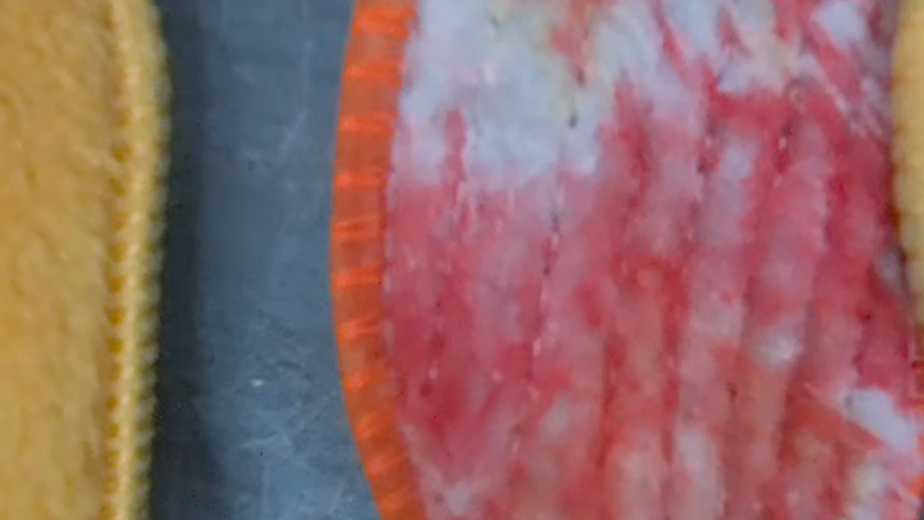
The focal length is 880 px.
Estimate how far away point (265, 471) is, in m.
0.113
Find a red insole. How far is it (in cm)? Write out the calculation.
Pixel: (637, 387)
Edges: (336, 290), (900, 271)
Size in the image = √((900 − 336)² + (290 − 271)²) = 564 px
True size ≈ 6.0 cm
Distance from the camera = focal length × true size ÷ size in the image = 880 × 6.0 ÷ 564 = 9.4 cm
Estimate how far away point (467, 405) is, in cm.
8.4
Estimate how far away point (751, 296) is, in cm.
9.2
